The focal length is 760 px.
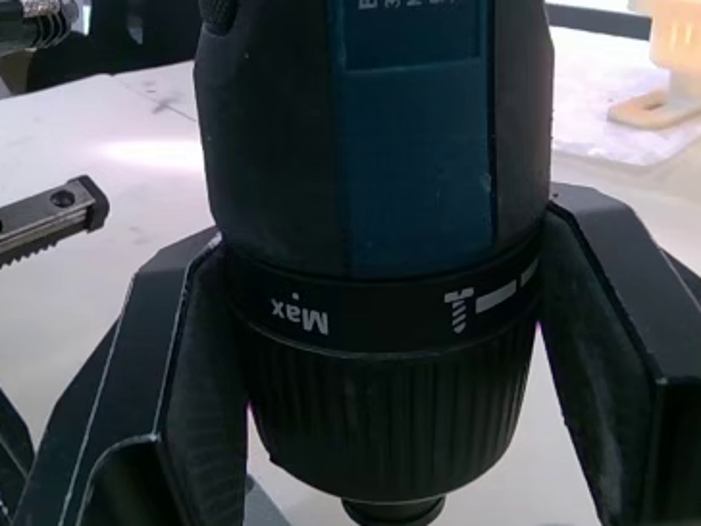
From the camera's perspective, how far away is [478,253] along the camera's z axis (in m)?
0.076

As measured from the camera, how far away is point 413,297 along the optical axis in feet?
0.249

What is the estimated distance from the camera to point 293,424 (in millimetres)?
90

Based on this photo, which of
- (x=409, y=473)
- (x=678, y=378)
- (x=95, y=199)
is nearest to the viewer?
(x=678, y=378)

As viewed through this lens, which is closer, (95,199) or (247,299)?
(247,299)

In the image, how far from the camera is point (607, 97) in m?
0.535

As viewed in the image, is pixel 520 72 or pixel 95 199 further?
pixel 95 199

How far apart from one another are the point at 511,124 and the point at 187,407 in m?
0.040

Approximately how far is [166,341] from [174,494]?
0.014m

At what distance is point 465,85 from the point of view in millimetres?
68

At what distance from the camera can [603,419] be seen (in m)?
0.071

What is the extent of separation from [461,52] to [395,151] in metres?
0.011

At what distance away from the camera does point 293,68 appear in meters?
0.066

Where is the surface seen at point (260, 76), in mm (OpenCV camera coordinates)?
(-8, -17, 68)

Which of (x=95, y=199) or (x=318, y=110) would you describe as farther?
(x=95, y=199)

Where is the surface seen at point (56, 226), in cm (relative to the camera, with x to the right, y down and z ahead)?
(-6.8, -0.8, 17.1)

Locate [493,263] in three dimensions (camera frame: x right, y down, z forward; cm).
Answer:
(1.4, 0.0, 7.8)

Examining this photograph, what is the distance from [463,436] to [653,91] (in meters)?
0.509

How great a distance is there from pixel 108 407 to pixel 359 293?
0.026 meters

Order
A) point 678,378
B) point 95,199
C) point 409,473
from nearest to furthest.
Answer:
point 678,378 < point 409,473 < point 95,199

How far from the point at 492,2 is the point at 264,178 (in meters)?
0.027

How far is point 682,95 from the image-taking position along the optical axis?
49.0cm

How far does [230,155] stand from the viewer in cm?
7.5
